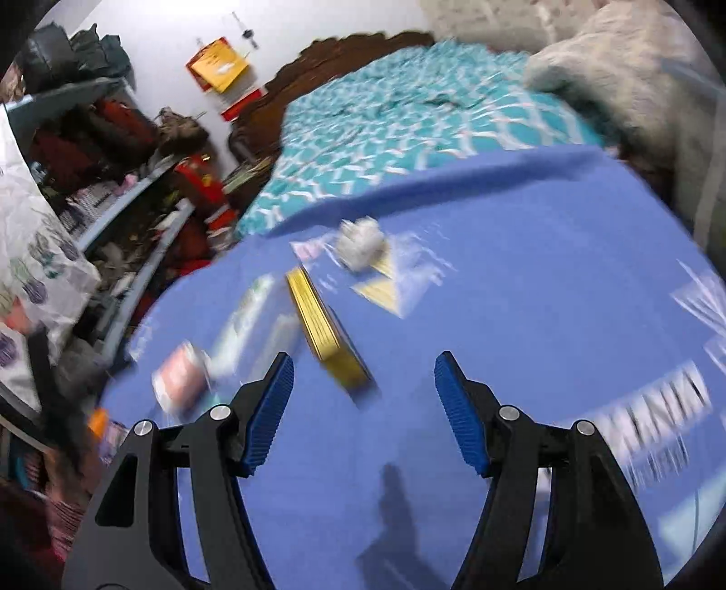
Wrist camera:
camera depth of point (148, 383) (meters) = 0.38
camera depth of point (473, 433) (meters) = 0.07
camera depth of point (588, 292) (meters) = 0.18
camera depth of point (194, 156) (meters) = 1.61
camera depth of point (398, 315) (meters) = 0.26
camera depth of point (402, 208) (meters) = 0.40
